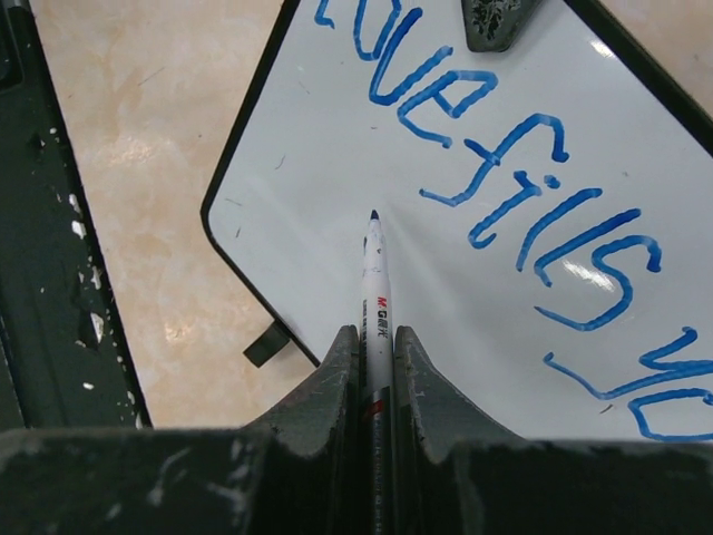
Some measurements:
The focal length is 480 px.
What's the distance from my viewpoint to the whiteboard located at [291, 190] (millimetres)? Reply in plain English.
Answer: Roughly 222 mm from the viewpoint.
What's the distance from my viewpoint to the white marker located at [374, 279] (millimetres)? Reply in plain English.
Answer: Roughly 156 mm from the viewpoint.
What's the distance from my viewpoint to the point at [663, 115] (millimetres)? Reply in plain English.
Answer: Roughly 122 mm from the viewpoint.
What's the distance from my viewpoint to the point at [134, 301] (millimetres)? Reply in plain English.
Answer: Roughly 302 mm from the viewpoint.
